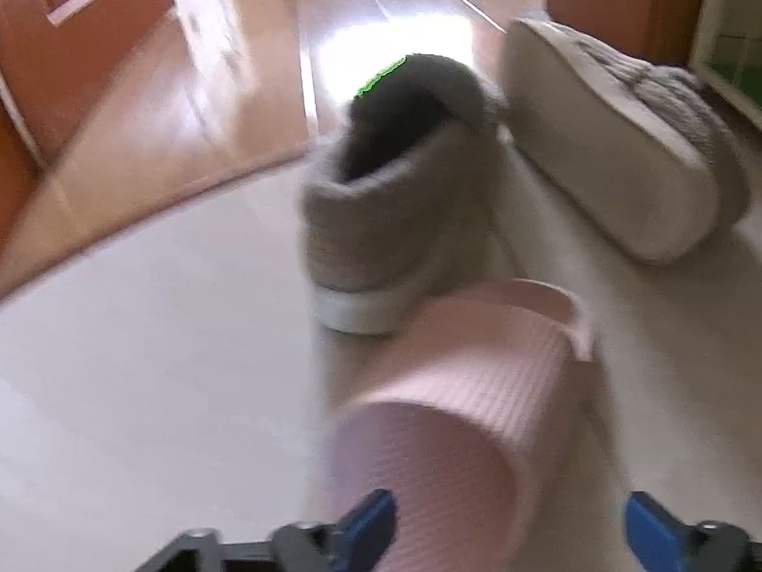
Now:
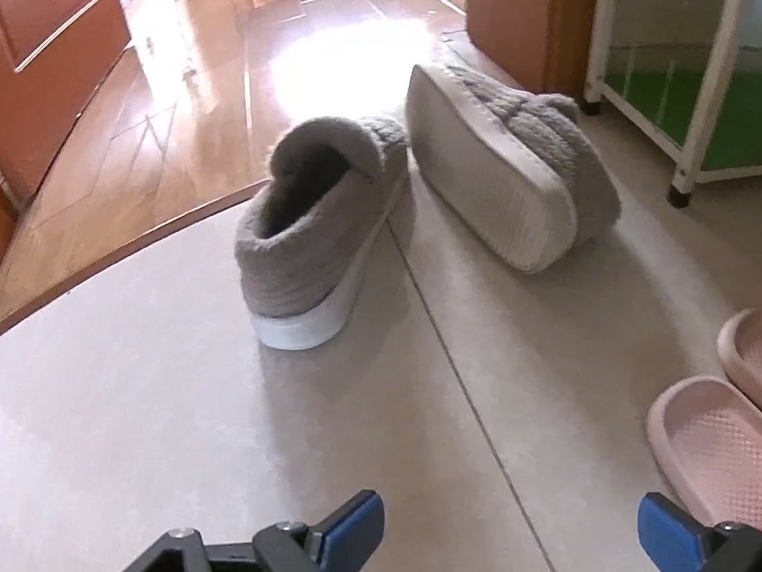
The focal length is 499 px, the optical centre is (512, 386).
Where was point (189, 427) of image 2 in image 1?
[223, 424]
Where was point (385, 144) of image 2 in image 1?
[489, 97]
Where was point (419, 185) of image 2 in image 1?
[515, 160]
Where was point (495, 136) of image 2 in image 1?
[622, 101]
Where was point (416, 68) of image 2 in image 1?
[517, 25]
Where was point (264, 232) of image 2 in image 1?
[342, 179]
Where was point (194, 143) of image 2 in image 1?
[245, 104]
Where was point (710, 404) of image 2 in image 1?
out of view
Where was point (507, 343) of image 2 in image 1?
[633, 344]
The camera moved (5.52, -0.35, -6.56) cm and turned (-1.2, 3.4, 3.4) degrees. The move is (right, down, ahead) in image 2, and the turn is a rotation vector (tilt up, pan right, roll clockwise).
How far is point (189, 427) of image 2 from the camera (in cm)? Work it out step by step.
In image 1: (223, 424)
Lens distortion: too large to triangulate
Depth by eye ≈ 31.0 cm
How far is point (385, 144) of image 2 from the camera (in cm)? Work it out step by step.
In image 1: (489, 97)
Lens distortion: too large to triangulate
Depth by eye ≈ 35.8 cm
